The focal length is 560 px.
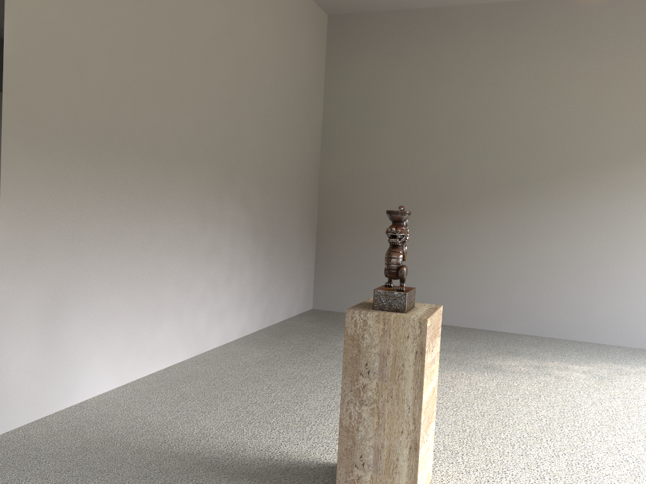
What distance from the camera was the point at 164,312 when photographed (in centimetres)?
345

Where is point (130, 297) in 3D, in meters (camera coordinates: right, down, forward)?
(-1.08, 0.35, 3.15)

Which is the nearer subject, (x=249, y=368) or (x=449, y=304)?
(x=249, y=368)

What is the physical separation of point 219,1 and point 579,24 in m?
3.12

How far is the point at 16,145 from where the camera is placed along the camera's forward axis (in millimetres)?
2389

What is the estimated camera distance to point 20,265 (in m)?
2.45

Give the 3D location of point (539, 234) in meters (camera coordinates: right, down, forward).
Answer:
(1.94, -0.02, 5.01)

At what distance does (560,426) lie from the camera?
2859mm

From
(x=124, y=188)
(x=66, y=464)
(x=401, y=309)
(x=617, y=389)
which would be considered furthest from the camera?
(x=617, y=389)

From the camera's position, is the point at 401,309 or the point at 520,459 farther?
the point at 520,459

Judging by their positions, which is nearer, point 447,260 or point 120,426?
point 120,426

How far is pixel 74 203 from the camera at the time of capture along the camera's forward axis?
2.71m

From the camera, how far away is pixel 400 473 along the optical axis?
191cm

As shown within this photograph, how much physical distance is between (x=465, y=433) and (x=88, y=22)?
8.87 feet

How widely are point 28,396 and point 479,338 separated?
3520 mm

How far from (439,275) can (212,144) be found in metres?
2.60

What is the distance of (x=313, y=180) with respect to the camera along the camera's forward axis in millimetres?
5608

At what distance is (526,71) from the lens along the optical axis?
5.01 metres

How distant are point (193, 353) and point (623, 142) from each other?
154 inches

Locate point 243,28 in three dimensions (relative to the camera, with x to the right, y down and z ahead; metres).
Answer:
(-0.59, -1.53, 4.10)

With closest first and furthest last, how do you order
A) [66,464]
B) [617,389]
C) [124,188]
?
1. [66,464]
2. [124,188]
3. [617,389]

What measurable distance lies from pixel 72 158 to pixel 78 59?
47 cm

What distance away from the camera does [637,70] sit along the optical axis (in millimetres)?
4705
